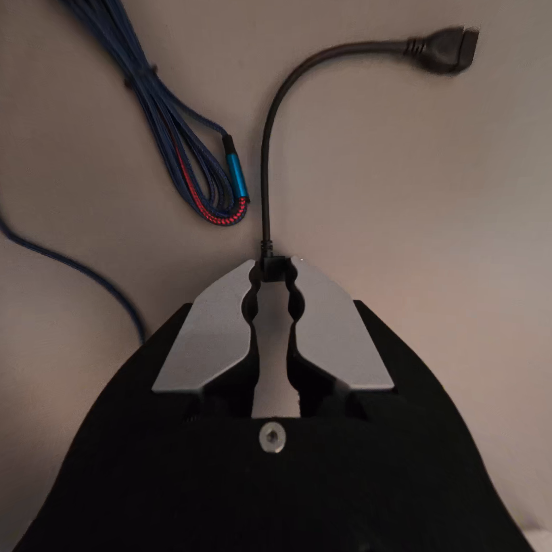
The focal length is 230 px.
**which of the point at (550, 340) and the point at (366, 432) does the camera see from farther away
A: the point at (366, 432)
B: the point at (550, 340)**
B

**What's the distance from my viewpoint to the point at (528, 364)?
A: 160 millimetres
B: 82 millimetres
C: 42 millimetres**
A

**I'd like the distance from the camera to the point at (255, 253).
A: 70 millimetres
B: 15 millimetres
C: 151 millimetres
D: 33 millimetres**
C

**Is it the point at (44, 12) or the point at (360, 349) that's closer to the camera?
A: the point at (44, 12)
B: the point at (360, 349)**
B

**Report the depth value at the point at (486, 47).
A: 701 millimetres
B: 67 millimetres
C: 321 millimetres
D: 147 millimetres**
D

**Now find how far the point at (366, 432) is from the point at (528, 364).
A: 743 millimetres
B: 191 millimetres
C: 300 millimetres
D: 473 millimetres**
B

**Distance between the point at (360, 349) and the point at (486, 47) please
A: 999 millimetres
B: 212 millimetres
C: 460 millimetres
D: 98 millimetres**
B

